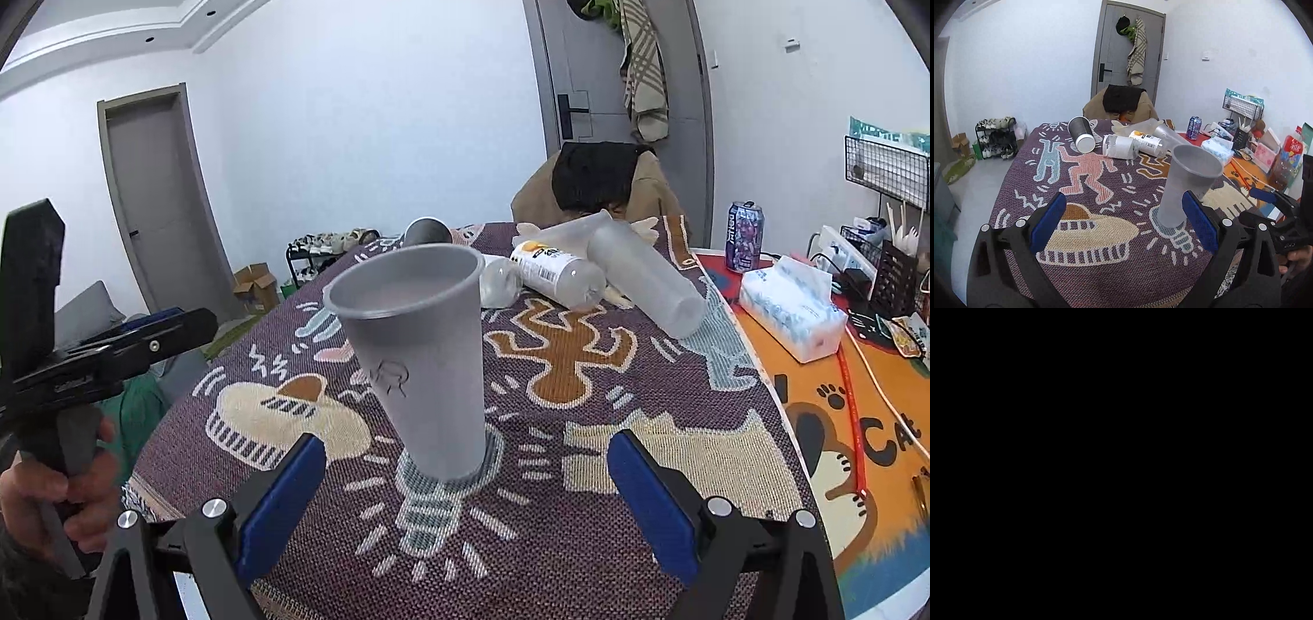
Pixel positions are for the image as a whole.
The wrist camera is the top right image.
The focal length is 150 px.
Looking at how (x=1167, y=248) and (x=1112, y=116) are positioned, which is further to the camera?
(x=1112, y=116)

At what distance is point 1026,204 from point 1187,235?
331 millimetres

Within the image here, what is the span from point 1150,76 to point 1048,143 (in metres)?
1.736

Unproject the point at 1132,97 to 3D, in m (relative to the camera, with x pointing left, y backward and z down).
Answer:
(-0.073, -1.054, -0.414)

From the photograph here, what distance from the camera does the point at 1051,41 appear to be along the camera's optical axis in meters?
1.190

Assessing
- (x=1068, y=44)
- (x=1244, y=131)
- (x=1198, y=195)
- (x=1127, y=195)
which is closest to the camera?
(x=1198, y=195)

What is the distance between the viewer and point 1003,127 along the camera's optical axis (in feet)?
4.189

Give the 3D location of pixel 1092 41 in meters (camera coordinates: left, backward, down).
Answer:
(0.367, -1.339, -1.312)

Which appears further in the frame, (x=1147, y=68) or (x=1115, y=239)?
(x=1147, y=68)

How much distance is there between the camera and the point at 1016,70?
120.6 centimetres

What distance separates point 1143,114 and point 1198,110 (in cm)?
61.2

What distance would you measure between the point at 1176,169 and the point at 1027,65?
6.324 ft

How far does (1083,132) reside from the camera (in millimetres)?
443

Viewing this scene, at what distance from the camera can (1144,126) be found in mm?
560

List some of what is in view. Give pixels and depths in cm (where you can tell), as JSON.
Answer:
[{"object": "labelled bottle", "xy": [1147, 142], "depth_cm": 46.3}, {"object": "dark metal cup", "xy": [1082, 136], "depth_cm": 42.9}, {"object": "clear bottle", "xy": [1121, 149]}, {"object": "chair", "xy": [1094, 109], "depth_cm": 111.8}]

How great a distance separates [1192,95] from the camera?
4.145 ft

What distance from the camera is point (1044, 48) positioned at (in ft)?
3.978

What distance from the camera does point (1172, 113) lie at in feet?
5.311
